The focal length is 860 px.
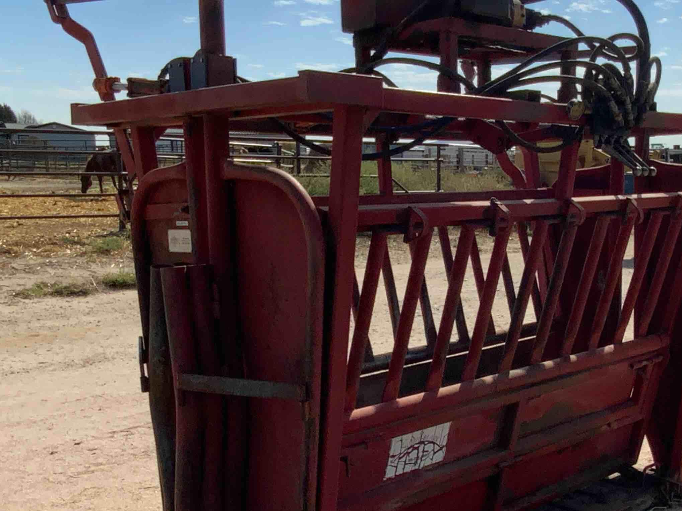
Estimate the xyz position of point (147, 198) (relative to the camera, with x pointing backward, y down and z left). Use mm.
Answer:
(-3295, -208, 694)

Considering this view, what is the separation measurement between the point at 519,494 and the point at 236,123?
6.84 feet

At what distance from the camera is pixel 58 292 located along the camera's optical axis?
33.2 feet

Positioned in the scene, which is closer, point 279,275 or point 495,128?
point 279,275

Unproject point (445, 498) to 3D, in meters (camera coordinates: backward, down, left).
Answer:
(-3.56, 1.02, -0.44)

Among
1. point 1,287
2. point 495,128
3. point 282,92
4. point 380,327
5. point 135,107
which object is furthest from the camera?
point 1,287

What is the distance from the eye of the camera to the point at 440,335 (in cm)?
315

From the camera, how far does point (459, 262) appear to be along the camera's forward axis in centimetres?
306

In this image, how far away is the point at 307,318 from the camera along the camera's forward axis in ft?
8.79

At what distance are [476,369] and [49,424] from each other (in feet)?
11.4

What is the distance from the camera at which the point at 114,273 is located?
430 inches

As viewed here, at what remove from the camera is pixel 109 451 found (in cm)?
530

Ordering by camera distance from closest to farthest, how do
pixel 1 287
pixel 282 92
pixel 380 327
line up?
pixel 282 92
pixel 380 327
pixel 1 287

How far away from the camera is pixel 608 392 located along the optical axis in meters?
4.08

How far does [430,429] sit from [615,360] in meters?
1.14

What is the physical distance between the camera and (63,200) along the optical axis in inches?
788

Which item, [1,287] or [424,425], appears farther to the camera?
[1,287]

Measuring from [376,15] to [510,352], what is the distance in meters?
1.49

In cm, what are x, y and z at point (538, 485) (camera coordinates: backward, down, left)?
(-400, 110, -94)

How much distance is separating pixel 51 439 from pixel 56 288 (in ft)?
16.0

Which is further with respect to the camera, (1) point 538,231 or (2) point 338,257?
(1) point 538,231

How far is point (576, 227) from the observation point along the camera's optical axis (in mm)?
3437

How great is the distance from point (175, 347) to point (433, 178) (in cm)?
1868
